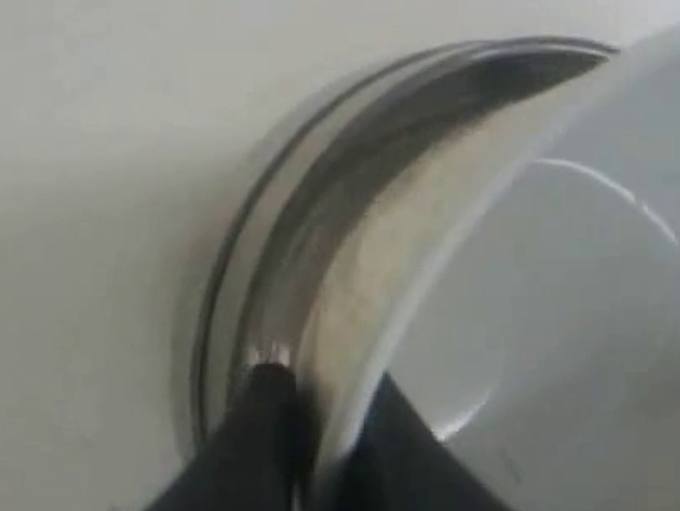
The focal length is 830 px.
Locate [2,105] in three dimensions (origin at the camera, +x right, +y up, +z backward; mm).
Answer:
(-81, 36, -200)

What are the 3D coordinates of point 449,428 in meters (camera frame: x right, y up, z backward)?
(0.023, -0.037, -0.176)

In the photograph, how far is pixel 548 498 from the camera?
0.598 ft

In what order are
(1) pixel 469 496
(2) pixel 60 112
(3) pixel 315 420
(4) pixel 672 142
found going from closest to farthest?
(1) pixel 469 496 < (3) pixel 315 420 < (4) pixel 672 142 < (2) pixel 60 112

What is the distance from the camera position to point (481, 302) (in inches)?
6.80

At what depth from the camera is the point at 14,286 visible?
0.670 ft

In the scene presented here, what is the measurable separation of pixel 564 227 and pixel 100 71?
11.9 centimetres

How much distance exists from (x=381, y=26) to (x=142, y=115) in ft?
0.245

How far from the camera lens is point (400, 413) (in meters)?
0.103

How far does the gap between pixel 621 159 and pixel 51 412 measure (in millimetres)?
148

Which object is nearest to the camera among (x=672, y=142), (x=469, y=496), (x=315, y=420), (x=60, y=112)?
(x=469, y=496)

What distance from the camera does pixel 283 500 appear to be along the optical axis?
0.294 ft

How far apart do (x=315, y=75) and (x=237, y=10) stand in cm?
2.8

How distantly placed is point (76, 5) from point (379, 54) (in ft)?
0.278

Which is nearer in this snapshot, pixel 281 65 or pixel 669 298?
pixel 669 298

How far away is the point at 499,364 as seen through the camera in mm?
178

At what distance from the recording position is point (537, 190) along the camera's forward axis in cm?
17.1

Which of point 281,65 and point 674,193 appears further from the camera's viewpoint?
point 281,65

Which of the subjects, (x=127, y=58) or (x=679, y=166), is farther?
(x=127, y=58)

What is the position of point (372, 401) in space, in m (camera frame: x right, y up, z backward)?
(0.004, -0.019, -0.108)

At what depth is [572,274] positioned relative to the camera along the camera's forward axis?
17.8 cm

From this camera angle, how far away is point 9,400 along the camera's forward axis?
20.6cm

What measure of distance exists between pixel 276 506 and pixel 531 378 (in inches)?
4.37
